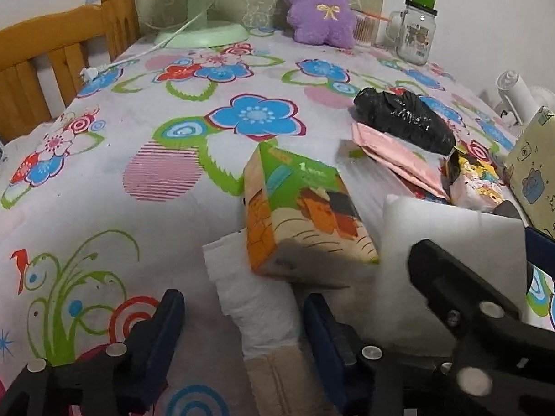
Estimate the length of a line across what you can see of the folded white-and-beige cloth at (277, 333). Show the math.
Actual size ≈ 2.5 cm
Endpoints: (241, 347), (302, 325)
Size in the image = √((302 - 241)² + (347 - 325)²) = 65 px
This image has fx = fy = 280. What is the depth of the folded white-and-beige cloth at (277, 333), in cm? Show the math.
Distance = focal length · actual size / size in the image = 280 · 2.5 / 65 = 10.8 cm
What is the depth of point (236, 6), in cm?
48.1
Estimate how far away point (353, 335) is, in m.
0.084
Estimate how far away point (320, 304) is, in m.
0.103
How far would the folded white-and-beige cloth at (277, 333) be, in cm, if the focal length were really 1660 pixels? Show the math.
Distance = focal length · actual size / size in the image = 1660 · 2.5 / 65 = 63.8 cm
